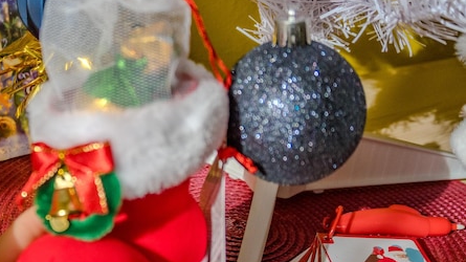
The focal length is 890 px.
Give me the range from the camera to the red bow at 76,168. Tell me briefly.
About 34.3 centimeters from the camera.

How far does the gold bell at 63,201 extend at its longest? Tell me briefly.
It's 2.5 centimeters long.

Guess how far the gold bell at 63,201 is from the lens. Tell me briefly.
Its depth is about 34.6 centimeters.

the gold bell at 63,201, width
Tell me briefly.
It measures about 1.1 centimeters.

